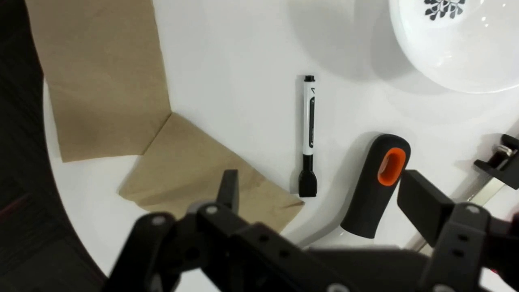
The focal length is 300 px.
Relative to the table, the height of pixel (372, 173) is 2.0 cm.
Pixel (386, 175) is 2.3 cm above the table.
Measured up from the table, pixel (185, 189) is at 0.0 cm.
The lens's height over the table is 28.1 cm.
